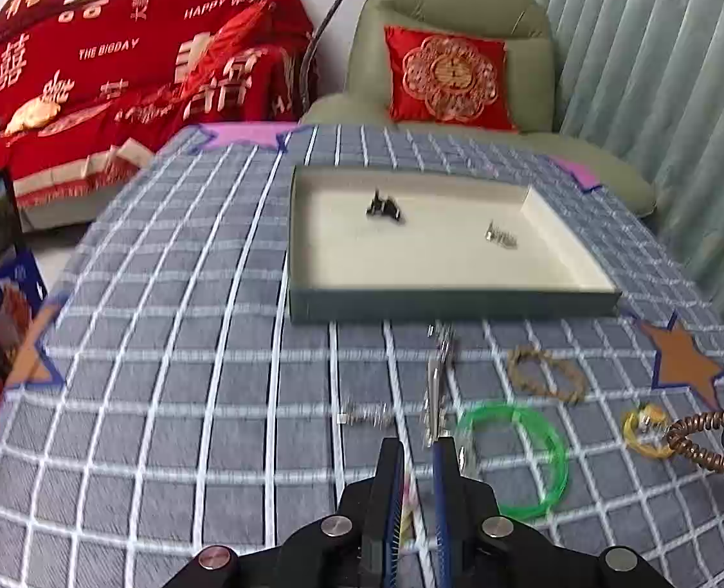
Q: Distance of the surface at column 150, row 521 relative to the green armchair @ column 454, row 17? In millimeters, please. No need to be exact.
A: approx. 1556 millimeters
Q: Distance from the surface at column 126, row 96 to the red embroidered cushion @ column 447, row 76? In millimeters, please. No need to be exact.
A: approx. 1104 millimeters
Q: The green armchair @ column 454, row 17 is less than 2500 millimeters from camera, true? (Y/N)
A: Y
Q: Tell me the distance between the camera and the red embroidered cushion @ column 447, row 76. In millimeters, please. No need to be exact.
A: approx. 1090 millimeters
